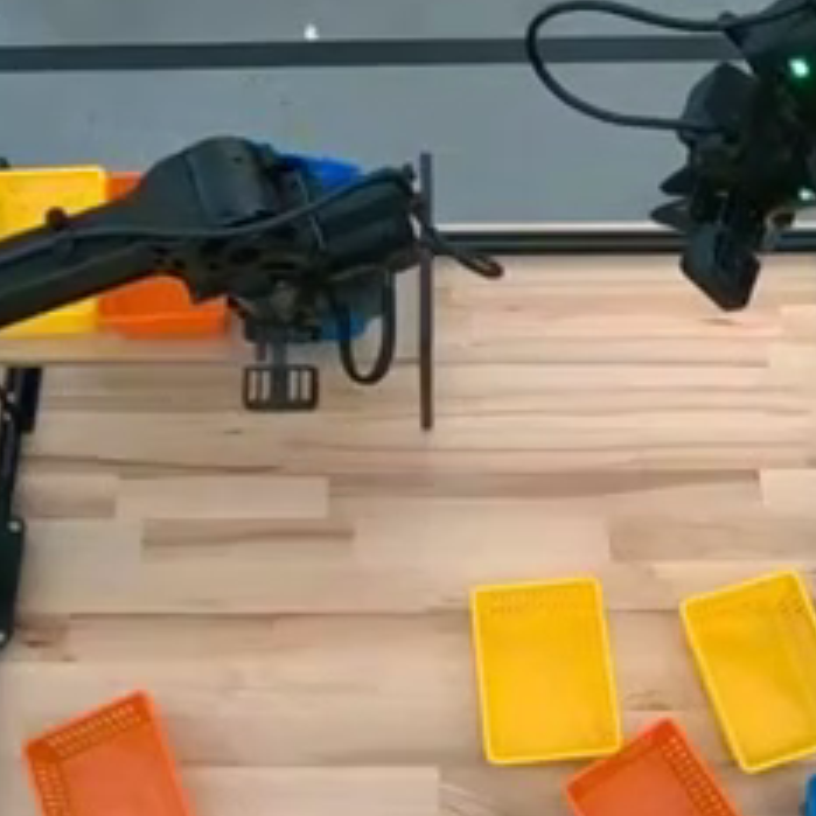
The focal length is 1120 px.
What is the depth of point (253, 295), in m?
0.710
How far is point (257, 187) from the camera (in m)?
0.652
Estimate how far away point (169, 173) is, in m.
0.657
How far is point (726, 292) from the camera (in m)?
0.707
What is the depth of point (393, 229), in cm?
71.0
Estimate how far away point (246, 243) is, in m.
0.645
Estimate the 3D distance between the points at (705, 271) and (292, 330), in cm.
30.9
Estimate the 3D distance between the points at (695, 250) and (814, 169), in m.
0.084
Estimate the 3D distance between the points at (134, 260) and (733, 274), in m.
0.369
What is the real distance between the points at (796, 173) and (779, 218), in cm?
5.1
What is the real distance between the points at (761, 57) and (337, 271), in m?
0.323
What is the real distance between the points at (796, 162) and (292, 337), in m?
0.375
